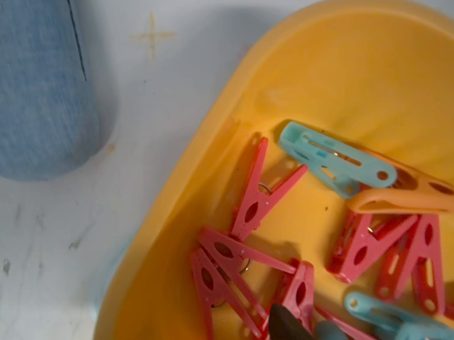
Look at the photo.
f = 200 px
Horizontal direction the red clothespin at (362, 244) must be moved in the image to align with the gripper: left.
To sit at the horizontal centre of the frame, the teal clothespin at (340, 164) should move left.
the on-screen vertical direction for getting the teal clothespin at (340, 164) to the red clothespin at (362, 244) is down
